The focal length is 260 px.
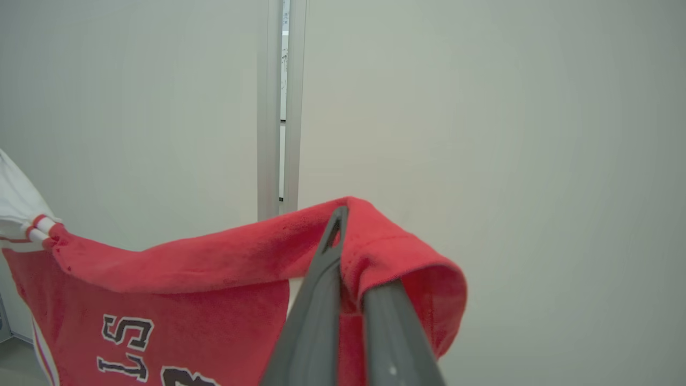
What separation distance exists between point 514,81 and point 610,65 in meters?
0.129

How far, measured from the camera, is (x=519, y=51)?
379 millimetres

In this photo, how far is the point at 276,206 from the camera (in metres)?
0.511

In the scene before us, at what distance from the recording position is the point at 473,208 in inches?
16.87

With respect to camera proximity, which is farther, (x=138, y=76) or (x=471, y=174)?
(x=138, y=76)

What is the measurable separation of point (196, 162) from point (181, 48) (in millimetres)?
216

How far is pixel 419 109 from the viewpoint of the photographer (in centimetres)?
42.3

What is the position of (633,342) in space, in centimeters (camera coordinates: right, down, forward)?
(47.1, 24.4, 39.9)

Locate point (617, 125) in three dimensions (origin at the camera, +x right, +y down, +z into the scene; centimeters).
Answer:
(39.6, -9.8, 36.4)

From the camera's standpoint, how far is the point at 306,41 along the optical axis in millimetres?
444

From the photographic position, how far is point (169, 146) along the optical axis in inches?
21.23

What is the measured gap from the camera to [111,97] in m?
0.548

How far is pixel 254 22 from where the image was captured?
1.486 feet

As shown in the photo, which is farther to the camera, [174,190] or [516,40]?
[174,190]

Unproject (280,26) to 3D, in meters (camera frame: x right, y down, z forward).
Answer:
(-0.106, -0.284, 0.444)

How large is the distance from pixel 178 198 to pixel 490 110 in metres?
0.612

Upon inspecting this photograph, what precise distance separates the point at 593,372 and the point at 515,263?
0.235m

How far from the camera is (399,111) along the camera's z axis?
431mm

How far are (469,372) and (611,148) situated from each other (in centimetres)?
43.5

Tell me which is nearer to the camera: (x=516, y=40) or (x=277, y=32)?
(x=516, y=40)

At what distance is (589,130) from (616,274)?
0.229m

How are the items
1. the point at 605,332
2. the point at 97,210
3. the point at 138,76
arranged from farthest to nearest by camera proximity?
the point at 97,210 → the point at 138,76 → the point at 605,332

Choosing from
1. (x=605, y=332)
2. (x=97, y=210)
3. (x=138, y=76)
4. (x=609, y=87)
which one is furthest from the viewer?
(x=97, y=210)
